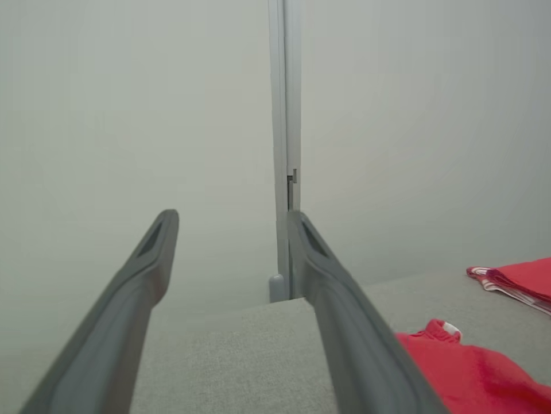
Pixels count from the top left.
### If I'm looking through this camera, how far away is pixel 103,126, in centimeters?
approx. 51.8 centimeters

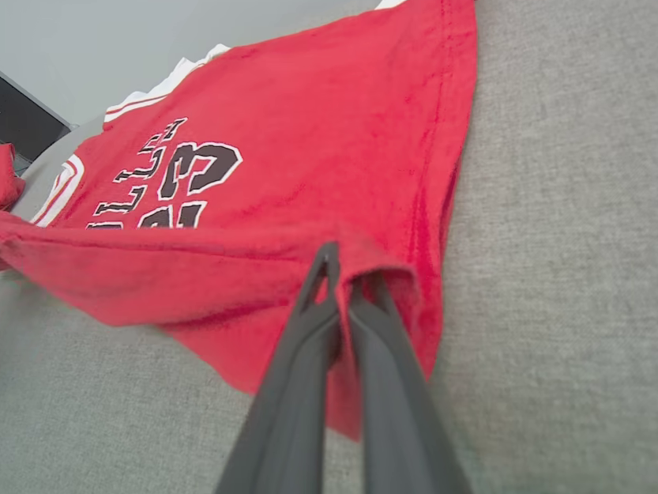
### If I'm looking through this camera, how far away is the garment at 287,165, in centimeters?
approx. 21.3 centimeters

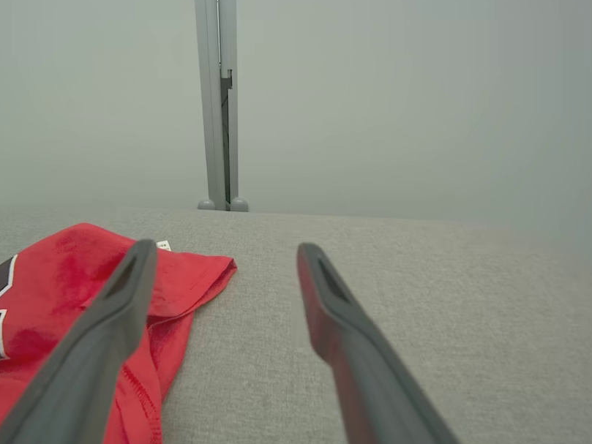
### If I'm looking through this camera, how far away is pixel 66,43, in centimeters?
approx. 60.6 centimeters

